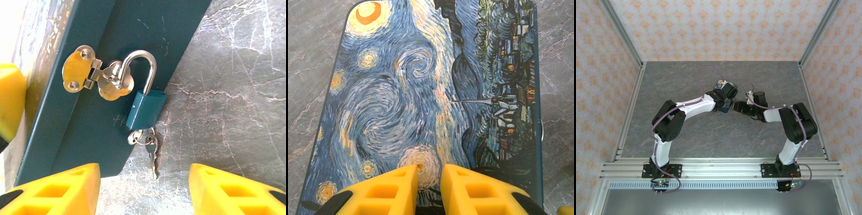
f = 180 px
| gripper advance to level with the silver hasp at column 87, row 74 (cm) | 1.5 |
| the silver hasp at column 87, row 74 horizontal side vs hand | left |
| measured fingertip distance to the teal-blue padlock at column 145, row 109 (cm) | 3.6 |
| the small silvery key at column 136, row 136 forward separation from the jaw tips along the tool axis (cm) | 3.5 |
| the small silvery key at column 136, row 136 L-R distance from jaws (cm) | left by 0.6 |
